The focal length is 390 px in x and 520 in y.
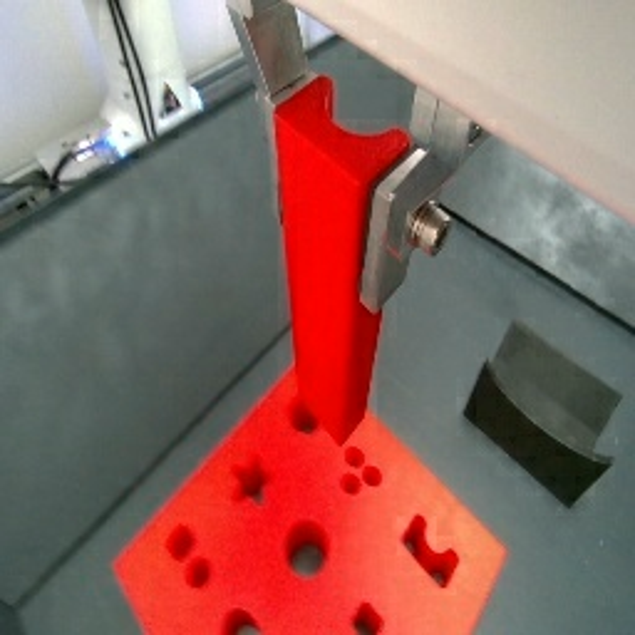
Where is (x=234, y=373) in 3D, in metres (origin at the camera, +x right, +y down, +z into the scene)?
(-0.089, 0.047, 0.456)

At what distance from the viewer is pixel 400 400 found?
44.5 centimetres

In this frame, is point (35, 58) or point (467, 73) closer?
point (467, 73)

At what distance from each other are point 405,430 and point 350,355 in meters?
0.284

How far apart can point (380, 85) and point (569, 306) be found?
0.352 m

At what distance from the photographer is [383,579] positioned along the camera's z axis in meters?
0.306

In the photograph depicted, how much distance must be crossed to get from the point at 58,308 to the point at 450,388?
41.6 cm

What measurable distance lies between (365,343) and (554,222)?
488 mm

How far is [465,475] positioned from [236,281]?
29.7 cm

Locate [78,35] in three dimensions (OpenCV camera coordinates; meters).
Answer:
(-0.429, -0.395, 0.712)

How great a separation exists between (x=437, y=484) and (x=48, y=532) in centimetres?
35.8

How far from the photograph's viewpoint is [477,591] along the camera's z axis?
11.85 inches

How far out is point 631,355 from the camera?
47.2cm

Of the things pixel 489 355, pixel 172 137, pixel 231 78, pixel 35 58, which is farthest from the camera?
pixel 231 78

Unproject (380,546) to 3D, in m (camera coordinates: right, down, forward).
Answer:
(0.058, 0.140, 0.319)

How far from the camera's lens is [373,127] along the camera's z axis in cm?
56.9

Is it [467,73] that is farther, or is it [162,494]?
[162,494]

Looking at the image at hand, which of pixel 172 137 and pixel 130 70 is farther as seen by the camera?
pixel 130 70

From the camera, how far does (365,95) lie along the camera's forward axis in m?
0.561

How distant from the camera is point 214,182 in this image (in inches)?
17.51

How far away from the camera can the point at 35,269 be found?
35.2cm

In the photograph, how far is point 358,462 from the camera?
36.8 cm

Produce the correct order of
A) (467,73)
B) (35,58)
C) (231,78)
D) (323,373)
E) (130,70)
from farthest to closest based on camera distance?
(231,78) → (35,58) → (130,70) → (323,373) → (467,73)
